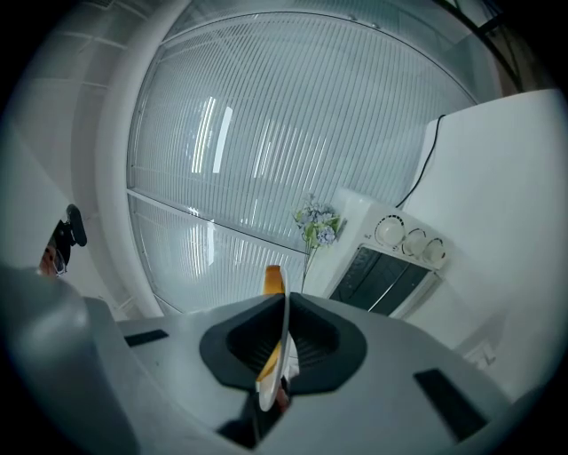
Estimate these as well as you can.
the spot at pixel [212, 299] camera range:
80 centimeters
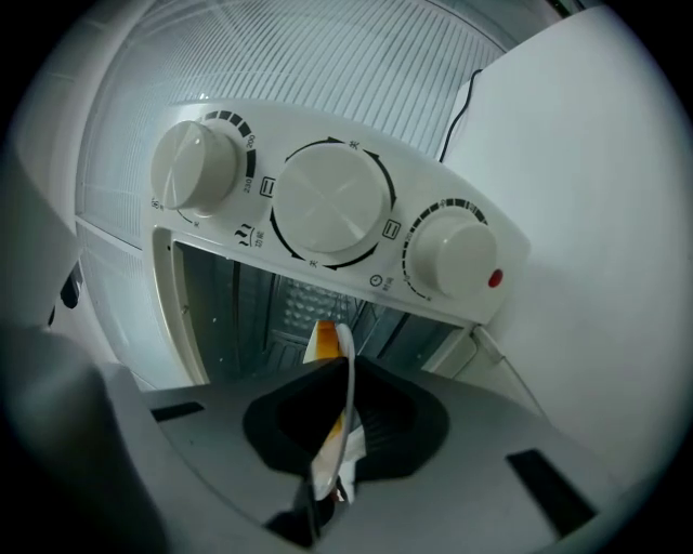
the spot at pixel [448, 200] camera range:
7 centimeters
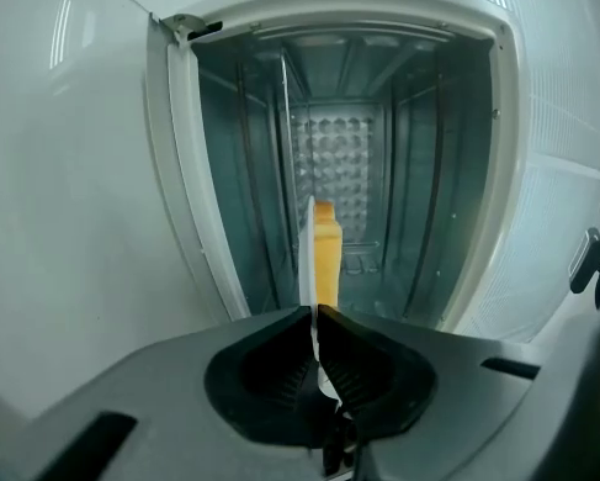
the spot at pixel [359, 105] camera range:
26 centimeters
